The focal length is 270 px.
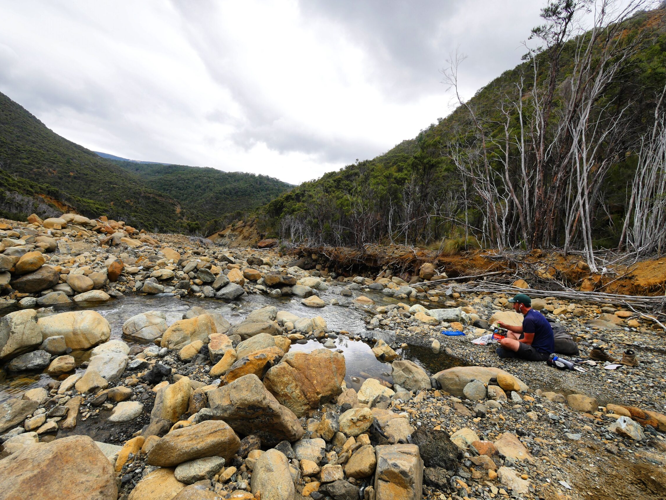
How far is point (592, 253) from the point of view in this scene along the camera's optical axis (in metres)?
9.34

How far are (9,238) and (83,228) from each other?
499 cm

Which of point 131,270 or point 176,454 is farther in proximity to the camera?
point 131,270

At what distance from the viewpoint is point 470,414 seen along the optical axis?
127 inches

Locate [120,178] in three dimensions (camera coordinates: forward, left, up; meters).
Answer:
(50.23, 41.06, 13.70)

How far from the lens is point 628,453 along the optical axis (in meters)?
2.61

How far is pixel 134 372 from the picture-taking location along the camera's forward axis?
12.7ft

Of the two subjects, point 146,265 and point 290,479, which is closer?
point 290,479

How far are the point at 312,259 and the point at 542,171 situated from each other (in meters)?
12.6

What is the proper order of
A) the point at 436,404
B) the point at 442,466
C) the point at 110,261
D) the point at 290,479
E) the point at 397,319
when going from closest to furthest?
1. the point at 290,479
2. the point at 442,466
3. the point at 436,404
4. the point at 397,319
5. the point at 110,261

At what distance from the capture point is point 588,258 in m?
8.78

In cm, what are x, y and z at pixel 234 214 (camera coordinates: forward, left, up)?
(5238, 1937, 693)

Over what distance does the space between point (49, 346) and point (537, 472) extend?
20.9 ft

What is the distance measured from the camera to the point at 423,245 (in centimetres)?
1785

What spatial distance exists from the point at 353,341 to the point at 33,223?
16118mm

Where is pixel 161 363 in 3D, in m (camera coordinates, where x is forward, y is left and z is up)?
(4.04, 2.64, -1.73)

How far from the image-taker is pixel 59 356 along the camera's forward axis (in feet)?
12.8

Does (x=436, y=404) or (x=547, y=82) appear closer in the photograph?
(x=436, y=404)

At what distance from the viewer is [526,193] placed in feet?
38.9

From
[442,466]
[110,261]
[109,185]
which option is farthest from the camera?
[109,185]

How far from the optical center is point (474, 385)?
11.8ft

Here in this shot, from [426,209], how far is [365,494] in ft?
62.0

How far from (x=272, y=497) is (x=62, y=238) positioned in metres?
13.9
